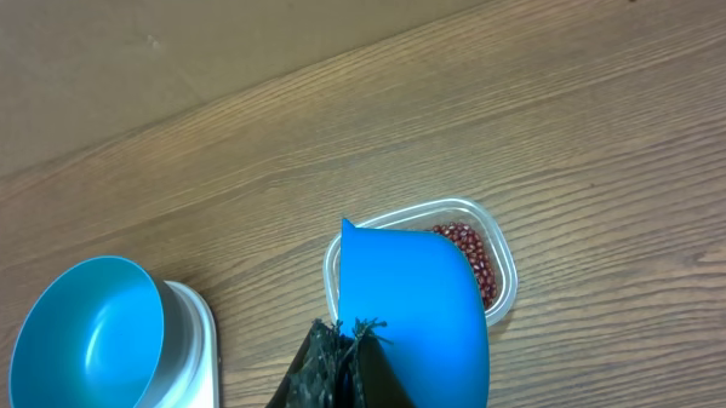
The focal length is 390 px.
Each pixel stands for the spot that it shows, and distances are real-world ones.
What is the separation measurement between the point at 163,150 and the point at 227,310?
264 millimetres

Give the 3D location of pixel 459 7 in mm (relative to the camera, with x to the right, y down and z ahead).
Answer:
(128, -260, 521)

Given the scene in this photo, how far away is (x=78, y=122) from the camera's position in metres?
0.551

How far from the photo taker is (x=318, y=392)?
0.201 feet

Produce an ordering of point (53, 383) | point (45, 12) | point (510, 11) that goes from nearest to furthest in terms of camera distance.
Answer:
point (53, 383) → point (45, 12) → point (510, 11)

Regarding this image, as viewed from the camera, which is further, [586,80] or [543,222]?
[586,80]

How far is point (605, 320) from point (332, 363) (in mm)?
371

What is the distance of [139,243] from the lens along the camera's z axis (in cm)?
50.6

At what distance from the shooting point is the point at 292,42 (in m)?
0.515

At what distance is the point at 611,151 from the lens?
41.1cm

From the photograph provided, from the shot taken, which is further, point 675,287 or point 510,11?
point 510,11

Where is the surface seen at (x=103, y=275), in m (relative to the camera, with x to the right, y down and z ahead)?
(-0.272, 0.075, 0.401)

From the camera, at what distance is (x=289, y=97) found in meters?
0.537

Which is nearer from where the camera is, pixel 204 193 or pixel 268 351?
pixel 268 351

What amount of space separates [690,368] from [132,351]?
522 mm

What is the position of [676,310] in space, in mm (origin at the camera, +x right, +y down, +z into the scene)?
(273, 93, 348)

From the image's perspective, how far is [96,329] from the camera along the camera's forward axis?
420 mm

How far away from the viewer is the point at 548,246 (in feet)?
1.283

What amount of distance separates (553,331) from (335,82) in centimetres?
38.8

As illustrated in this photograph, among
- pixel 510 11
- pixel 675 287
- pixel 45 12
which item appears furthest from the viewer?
pixel 510 11

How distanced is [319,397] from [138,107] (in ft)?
1.993

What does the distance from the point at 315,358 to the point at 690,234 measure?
42.7cm

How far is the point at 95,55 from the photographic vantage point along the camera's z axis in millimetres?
466
